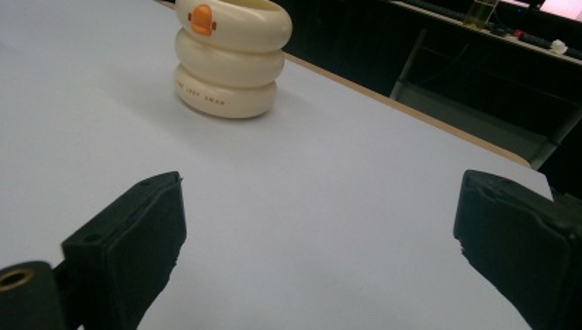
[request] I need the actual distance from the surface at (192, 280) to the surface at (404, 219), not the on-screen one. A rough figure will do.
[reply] I get 16 cm.
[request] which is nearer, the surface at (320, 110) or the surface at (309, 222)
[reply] The surface at (309, 222), by the look of it.
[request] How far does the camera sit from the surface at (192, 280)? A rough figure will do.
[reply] Close to 16 cm.
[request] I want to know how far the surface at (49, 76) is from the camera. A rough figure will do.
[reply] The depth is 28 cm.
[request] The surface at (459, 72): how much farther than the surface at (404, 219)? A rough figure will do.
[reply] About 136 cm.
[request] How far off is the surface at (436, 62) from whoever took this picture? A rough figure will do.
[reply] It's roughly 163 cm from the lens.
